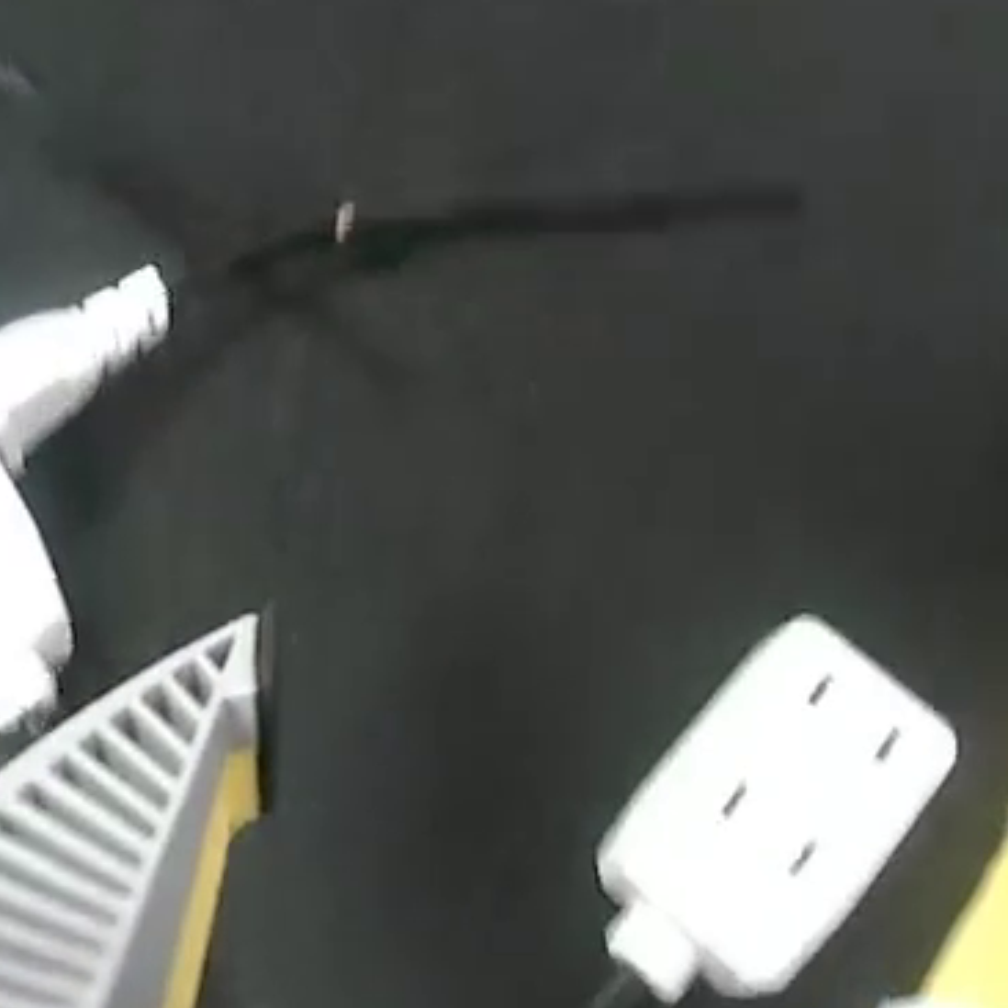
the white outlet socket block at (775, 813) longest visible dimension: 6 cm
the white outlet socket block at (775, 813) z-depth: 18 cm
